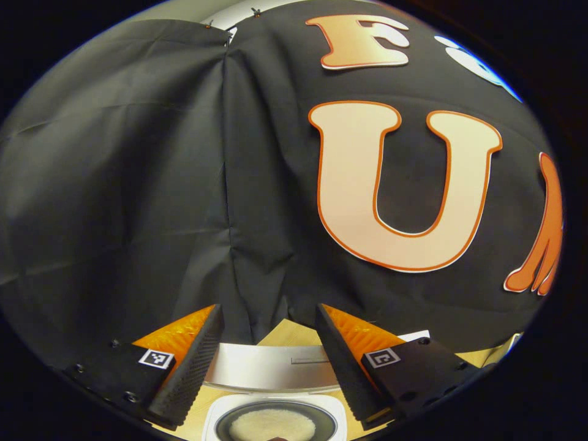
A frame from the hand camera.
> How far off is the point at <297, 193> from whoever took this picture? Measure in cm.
approximately 41.6 cm
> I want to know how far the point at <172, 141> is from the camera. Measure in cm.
approximately 37.0 cm
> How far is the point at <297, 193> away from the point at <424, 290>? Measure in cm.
approximately 33.7 cm
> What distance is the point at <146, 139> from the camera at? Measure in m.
approximately 0.315 m
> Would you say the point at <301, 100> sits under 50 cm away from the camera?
yes
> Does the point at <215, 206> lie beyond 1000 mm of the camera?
no
